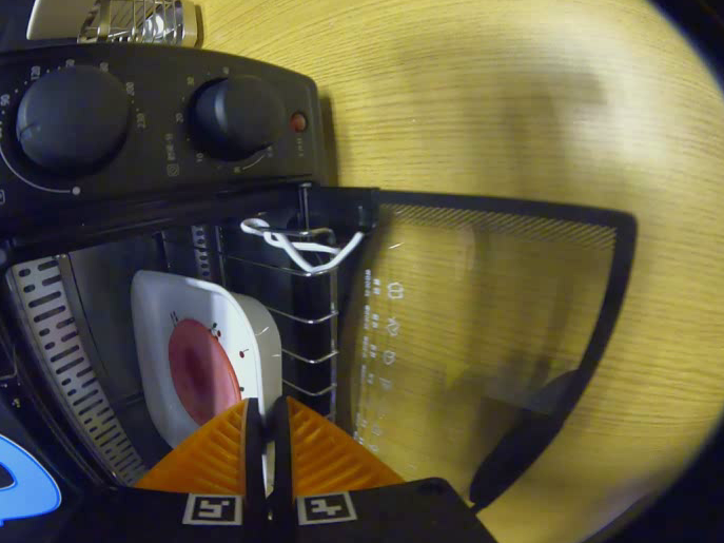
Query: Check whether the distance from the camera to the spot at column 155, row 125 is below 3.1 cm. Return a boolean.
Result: false
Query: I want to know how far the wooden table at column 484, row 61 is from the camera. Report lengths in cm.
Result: 12.3 cm
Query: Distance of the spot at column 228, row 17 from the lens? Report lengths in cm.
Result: 14.8 cm
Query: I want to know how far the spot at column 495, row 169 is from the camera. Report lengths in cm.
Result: 13.7 cm
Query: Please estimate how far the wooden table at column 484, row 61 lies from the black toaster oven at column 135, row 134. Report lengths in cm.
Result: 15.2 cm
